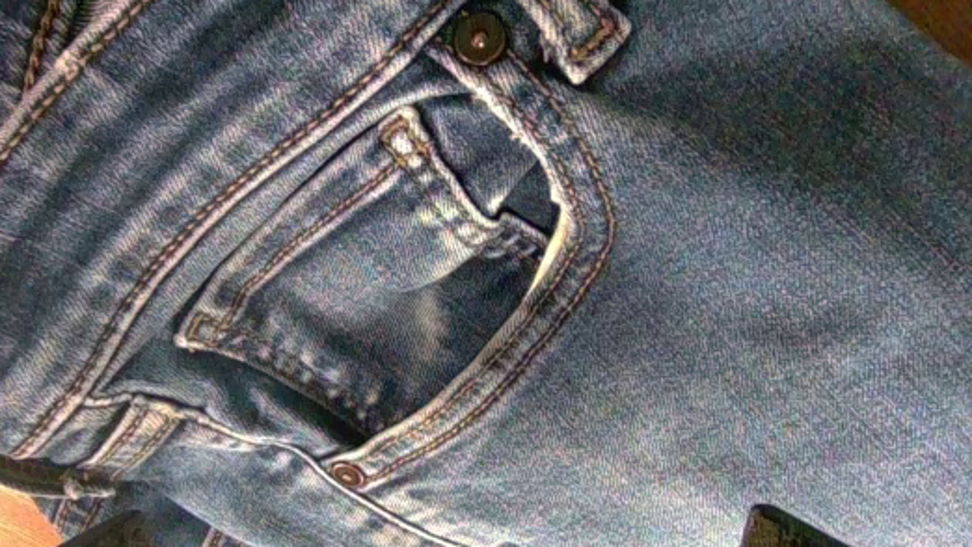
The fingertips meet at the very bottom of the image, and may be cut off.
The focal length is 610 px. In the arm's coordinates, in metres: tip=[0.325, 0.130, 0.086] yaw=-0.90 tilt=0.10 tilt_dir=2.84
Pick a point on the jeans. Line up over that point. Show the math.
Jeans: at (410, 313)
Going straight down, the gripper lands at: (477, 278)
Gap right in the picture: about -0.021 m
Gap up in the picture: about -0.014 m
Picture right, in the arm's axes = (cos(yaw), sin(yaw)) = (cos(-0.90), sin(-0.90)) = (0.622, -0.783)
Picture up, in the arm's axes = (-sin(yaw), cos(yaw)) = (0.783, 0.622)
Move = gap right * picture right + gap up * picture up = -0.021 * (0.622, -0.783) + (-0.014) * (0.783, 0.622) = (-0.024, 0.008) m
Goal = tip + move = (0.325, 0.130) + (-0.024, 0.008) = (0.301, 0.138) m
Length of the move = sqrt((-0.024)^2 + 0.008^2) = 0.025 m
Already lined up (within 0.02 m)? 0.025 >= 0.02, so no
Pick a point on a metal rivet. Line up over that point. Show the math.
Metal rivet: at (481, 40)
Going straight down, the gripper lands at: (477, 278)
Gap right in the picture: about 0.000 m
Gap up in the picture: about 0.065 m
Picture right, in the arm's axes = (cos(yaw), sin(yaw)) = (cos(-0.90), sin(-0.90)) = (0.622, -0.783)
Picture up, in the arm's axes = (-sin(yaw), cos(yaw)) = (0.783, 0.622)
Move = gap right * picture right + gap up * picture up = 0.000 * (0.622, -0.783) + 0.065 * (0.783, 0.622) = (0.051, 0.040) m
Goal = tip + move = (0.325, 0.130) + (0.051, 0.040) = (0.376, 0.170) m
Length of the move = sqrt(0.051^2 + 0.040^2) = 0.065 m
Already lined up (within 0.02 m)? 0.065 >= 0.02, so no
